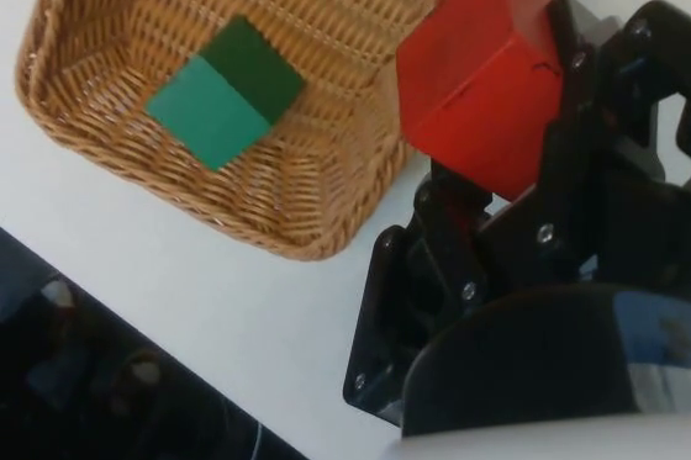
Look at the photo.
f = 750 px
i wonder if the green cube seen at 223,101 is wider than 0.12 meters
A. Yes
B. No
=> B.
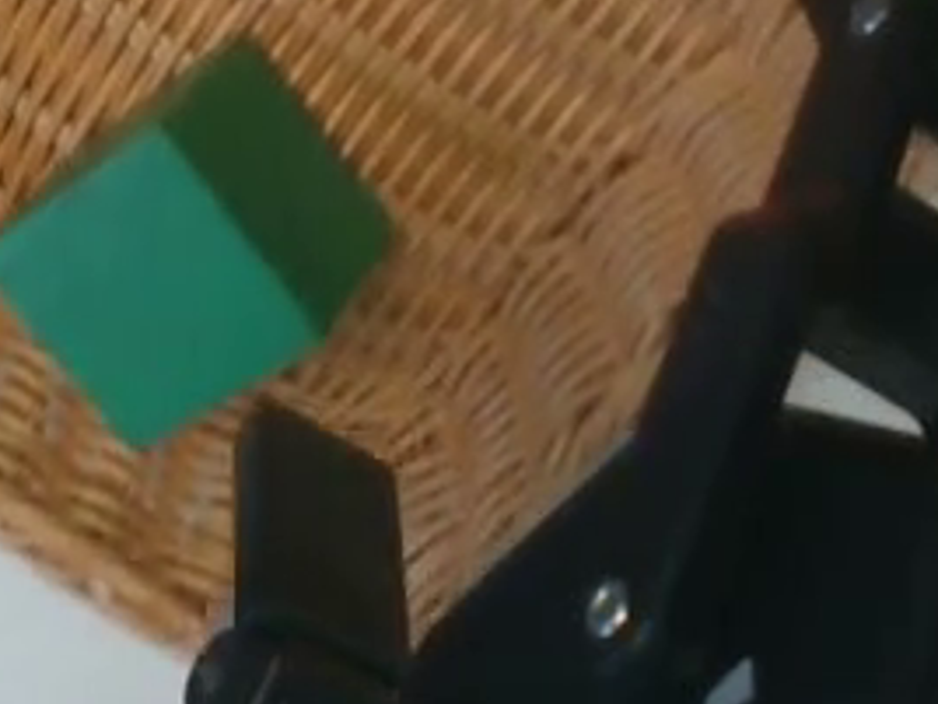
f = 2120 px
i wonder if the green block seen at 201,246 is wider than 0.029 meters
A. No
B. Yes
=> B.
